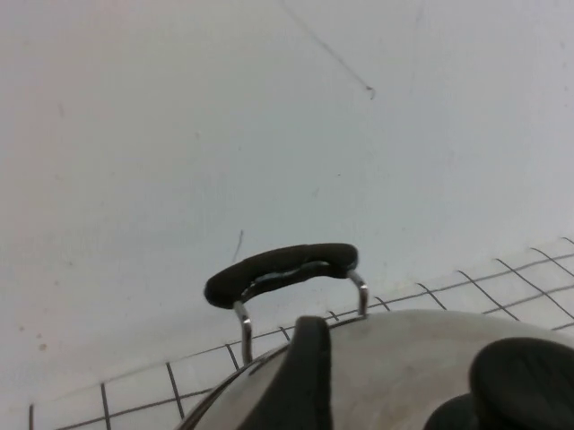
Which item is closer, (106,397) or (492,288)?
(106,397)

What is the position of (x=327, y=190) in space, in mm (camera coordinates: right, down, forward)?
(35, -26, 431)

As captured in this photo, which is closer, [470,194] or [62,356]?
[62,356]

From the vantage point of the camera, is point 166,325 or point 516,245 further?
point 516,245

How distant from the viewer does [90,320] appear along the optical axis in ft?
1.217

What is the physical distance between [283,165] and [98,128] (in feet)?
0.445

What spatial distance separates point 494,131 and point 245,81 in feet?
0.825

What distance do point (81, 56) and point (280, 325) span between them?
0.949 feet

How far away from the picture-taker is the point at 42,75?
0.946 feet

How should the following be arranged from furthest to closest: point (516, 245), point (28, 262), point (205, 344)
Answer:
point (516, 245)
point (205, 344)
point (28, 262)

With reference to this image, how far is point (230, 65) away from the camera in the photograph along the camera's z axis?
1.108 ft

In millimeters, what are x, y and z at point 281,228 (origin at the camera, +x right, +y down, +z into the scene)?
(-2, 5, 425)

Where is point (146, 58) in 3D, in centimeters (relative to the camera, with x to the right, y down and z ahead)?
(-7.8, -9.4, 31.1)

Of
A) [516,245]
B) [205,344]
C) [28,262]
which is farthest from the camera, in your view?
[516,245]

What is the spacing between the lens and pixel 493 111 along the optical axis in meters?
0.469

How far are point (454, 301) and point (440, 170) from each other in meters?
0.144

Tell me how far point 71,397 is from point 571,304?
1.528ft

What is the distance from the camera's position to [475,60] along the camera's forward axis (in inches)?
16.91

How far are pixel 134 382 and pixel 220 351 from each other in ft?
0.241

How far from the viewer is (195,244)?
0.385 metres

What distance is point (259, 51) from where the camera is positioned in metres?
0.343

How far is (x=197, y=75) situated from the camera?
330 millimetres

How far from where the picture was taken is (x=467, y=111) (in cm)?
45.5
